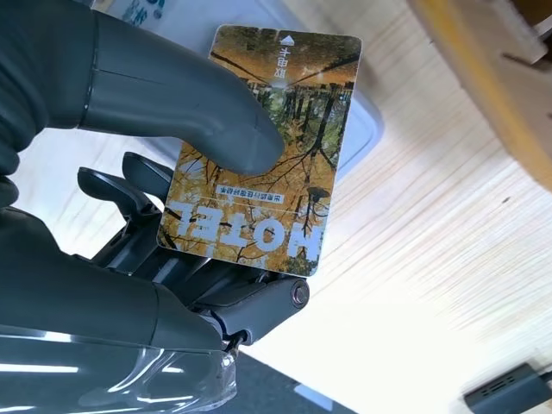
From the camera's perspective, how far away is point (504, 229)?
0.823 ft

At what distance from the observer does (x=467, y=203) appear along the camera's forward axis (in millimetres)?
237

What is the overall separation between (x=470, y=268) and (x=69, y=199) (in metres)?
0.268

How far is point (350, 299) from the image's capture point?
0.271 meters

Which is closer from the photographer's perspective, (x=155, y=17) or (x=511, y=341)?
(x=155, y=17)

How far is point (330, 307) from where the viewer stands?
0.895 feet

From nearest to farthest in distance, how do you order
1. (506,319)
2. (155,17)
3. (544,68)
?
(544,68), (155,17), (506,319)

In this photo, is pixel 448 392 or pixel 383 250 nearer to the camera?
pixel 383 250

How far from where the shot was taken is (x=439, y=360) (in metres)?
0.318

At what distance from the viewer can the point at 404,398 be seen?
342mm

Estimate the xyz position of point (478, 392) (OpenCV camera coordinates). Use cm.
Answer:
(18.9, 17.3, 34.3)

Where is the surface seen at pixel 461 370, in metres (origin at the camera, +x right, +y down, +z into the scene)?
(0.167, 0.147, 0.329)

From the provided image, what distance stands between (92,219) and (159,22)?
0.120 metres

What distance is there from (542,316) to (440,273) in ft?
0.374

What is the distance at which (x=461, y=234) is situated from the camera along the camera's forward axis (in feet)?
0.818

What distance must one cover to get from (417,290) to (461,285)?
0.034 meters

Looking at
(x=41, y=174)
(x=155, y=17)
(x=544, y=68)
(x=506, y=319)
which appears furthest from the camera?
(x=506, y=319)

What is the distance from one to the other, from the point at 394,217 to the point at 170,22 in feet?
0.551

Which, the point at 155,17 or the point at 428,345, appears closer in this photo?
the point at 155,17

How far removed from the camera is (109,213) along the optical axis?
21.6 centimetres

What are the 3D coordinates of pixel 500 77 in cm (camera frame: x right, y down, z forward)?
(8.2, -4.8, 13.6)

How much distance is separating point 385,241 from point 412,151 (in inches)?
2.50

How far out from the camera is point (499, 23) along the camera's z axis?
10.6 centimetres
